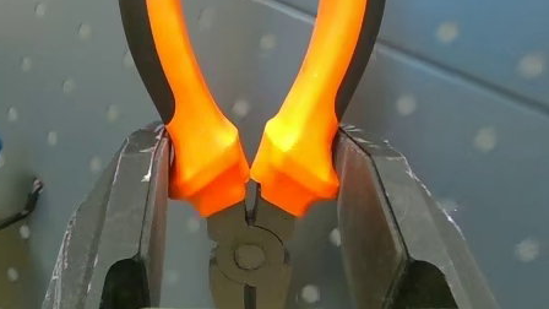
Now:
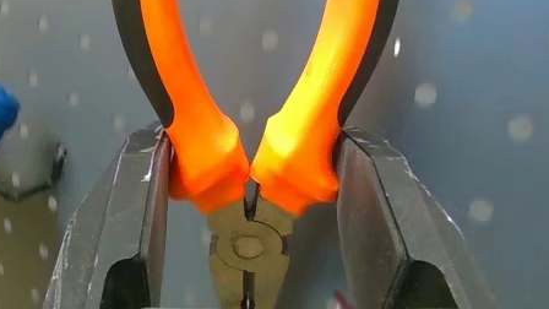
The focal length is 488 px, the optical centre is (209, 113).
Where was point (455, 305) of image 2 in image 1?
on the gripper
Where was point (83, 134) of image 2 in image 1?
[59, 170]
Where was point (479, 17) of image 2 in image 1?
[420, 106]
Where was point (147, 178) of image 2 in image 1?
on the gripper
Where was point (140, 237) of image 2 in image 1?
on the gripper
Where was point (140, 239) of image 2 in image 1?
on the gripper
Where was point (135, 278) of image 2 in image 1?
on the gripper
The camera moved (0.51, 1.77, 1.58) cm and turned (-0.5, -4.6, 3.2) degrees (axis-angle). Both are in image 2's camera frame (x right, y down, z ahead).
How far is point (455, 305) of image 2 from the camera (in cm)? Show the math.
In image 1: it moves with the camera, so can't triangulate
Depth by eye ≈ 8.0 cm
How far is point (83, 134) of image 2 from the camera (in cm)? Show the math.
In image 1: (59, 170)
Lens distortion: small
Without the rotation = (59, 170) rotated by (0.5, 4.6, -3.2) degrees = (104, 172)
Shift in y = 172 − 134 = 38 px
Pixels from centre = 172 − 113 = 59 px
Depth = (focal length × move down − pixels from centre × move ahead) / shift = (488 × 1.77 − 59 × 1.58) / 38 = (863.76 − 93.22) / 38 = 770.54 / 38 = 20.3 cm
